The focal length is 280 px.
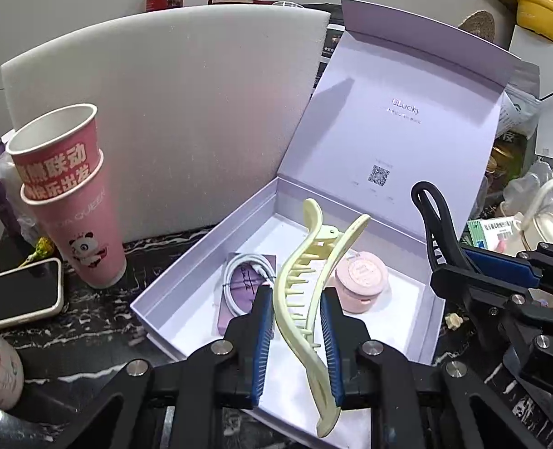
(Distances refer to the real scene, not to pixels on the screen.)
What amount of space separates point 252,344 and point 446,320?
270mm

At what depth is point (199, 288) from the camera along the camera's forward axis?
0.271m

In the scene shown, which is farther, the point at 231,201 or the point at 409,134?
the point at 231,201

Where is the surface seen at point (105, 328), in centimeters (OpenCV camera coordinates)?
(-17.3, 10.4, 22.7)

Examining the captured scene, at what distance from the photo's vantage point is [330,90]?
0.306 m

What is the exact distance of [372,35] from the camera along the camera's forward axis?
0.927 feet

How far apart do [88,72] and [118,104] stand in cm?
4.6

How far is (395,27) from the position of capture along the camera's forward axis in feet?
0.821

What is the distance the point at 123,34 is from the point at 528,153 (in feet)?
2.127

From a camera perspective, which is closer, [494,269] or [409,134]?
[494,269]

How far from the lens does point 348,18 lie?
0.275 metres

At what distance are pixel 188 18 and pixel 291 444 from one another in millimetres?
361

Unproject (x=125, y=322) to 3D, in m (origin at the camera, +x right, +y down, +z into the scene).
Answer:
(-0.151, 0.097, 0.236)

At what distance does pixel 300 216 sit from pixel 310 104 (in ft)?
0.458

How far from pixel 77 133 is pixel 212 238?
157mm

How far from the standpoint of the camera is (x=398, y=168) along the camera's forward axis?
277 millimetres

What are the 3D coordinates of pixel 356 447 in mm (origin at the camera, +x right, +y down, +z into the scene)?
(63, 186, 169)

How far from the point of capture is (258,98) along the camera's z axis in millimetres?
266

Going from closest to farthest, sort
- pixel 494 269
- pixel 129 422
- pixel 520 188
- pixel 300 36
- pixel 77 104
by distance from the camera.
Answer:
pixel 129 422, pixel 494 269, pixel 77 104, pixel 300 36, pixel 520 188

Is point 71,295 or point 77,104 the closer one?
point 77,104

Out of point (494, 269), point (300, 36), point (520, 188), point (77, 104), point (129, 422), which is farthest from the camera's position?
point (520, 188)

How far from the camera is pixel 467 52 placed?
0.217 meters

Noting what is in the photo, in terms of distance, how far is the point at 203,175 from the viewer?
29.4cm
